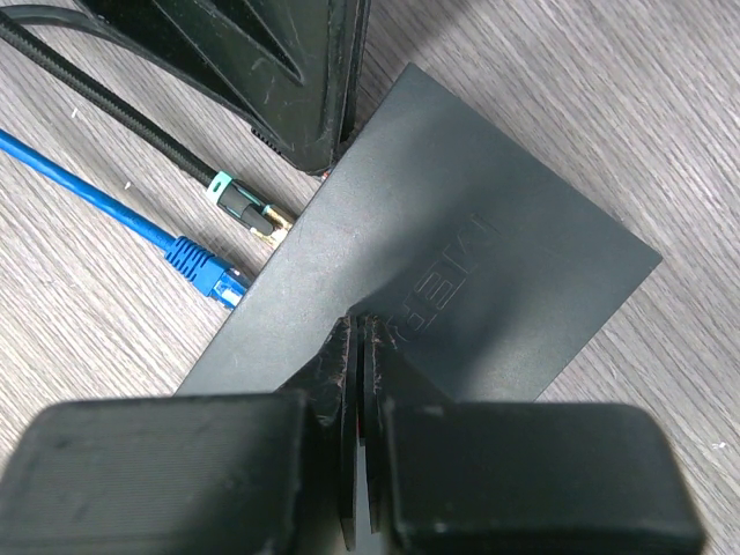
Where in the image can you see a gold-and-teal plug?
[248,212]

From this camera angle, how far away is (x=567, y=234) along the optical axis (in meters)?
0.14

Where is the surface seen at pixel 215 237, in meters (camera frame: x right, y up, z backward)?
(-0.062, 0.016, -0.179)

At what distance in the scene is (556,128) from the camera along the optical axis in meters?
0.16

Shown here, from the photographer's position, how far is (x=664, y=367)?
16.7 cm

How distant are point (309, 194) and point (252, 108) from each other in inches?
1.84

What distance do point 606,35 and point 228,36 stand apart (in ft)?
0.41

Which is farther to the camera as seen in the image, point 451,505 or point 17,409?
point 17,409

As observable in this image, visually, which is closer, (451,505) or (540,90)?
(451,505)

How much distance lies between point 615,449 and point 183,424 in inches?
1.25

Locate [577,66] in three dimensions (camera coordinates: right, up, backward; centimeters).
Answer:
(7.1, 7.3, -15.5)

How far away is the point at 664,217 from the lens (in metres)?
0.16

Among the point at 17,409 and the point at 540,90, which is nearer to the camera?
the point at 540,90

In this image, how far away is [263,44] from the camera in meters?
0.11

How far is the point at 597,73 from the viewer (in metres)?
0.15

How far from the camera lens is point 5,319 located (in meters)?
0.20

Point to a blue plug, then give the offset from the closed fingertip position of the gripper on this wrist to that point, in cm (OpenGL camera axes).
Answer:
(212, 273), offset (-5.4, 1.9, -1.2)

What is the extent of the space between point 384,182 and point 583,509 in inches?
4.81

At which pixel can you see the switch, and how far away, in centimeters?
(486, 243), 14.2 centimeters

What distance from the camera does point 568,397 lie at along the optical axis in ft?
0.57
